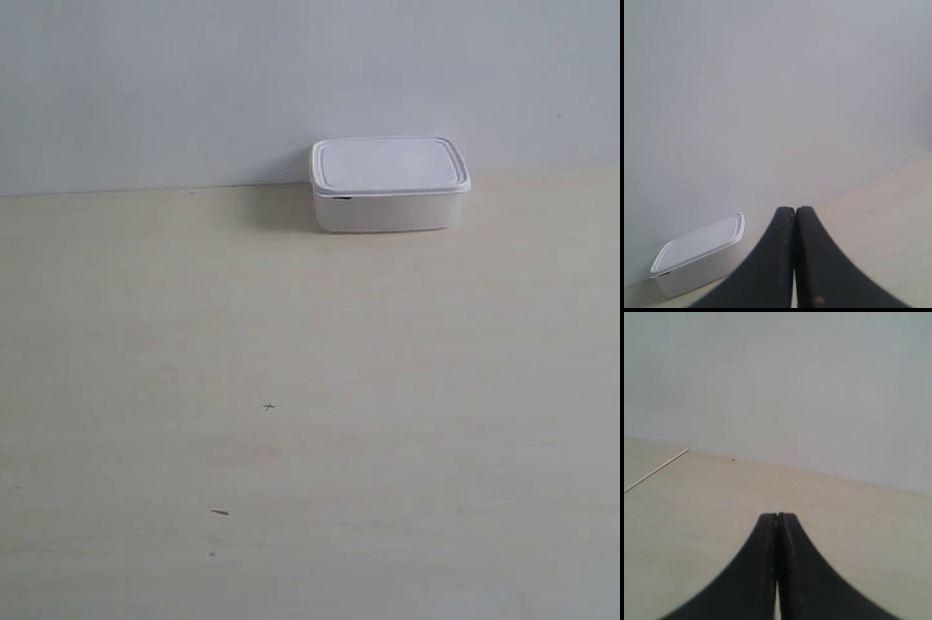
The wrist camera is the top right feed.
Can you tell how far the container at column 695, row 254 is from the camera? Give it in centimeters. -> 59.4 cm
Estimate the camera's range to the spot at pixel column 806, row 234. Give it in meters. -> 0.095 m
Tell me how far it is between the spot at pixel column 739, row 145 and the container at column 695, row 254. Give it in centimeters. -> 21.3 cm
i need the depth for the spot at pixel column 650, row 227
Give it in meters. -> 0.651 m
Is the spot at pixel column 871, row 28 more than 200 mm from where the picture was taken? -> Yes
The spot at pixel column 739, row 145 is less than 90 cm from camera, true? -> Yes
